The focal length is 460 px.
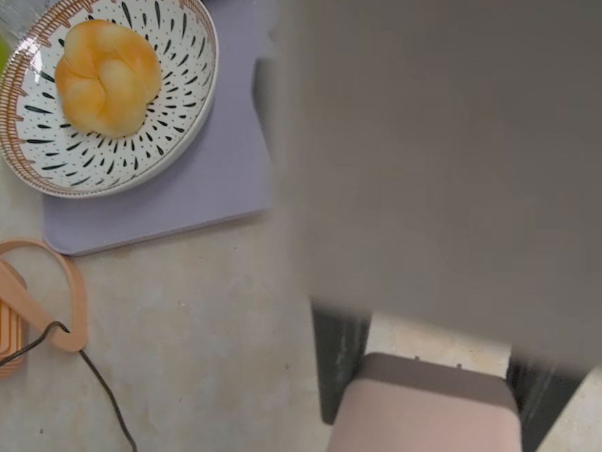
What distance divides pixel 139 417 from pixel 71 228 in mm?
164

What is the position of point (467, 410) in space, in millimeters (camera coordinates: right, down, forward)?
(35, 37, 89)

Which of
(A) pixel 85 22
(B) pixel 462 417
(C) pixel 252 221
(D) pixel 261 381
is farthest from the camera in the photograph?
(A) pixel 85 22

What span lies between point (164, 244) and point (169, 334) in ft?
0.23

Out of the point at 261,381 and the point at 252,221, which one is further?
the point at 252,221

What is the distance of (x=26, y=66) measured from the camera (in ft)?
1.58

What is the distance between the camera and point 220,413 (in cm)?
34.9

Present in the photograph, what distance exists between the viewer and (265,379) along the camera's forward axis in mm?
346

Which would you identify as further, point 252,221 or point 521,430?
point 252,221

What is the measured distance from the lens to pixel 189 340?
1.238 ft

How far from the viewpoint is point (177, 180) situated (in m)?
0.43

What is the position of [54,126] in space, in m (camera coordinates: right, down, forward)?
(-0.208, -0.077, 0.473)

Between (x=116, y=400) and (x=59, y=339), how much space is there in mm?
60

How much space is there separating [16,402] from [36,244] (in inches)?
4.82

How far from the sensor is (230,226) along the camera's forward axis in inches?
15.75

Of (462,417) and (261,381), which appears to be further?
(261,381)

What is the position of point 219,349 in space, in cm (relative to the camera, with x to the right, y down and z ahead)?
(-6.0, 9.1, 36.7)

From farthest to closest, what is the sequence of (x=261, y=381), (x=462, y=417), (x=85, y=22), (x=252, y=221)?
1. (x=85, y=22)
2. (x=252, y=221)
3. (x=261, y=381)
4. (x=462, y=417)

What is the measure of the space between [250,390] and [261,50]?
0.28m

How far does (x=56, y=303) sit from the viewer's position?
16.81 inches

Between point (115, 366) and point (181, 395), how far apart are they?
6.2 cm

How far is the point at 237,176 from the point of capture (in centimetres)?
40.8

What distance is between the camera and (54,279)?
435 mm
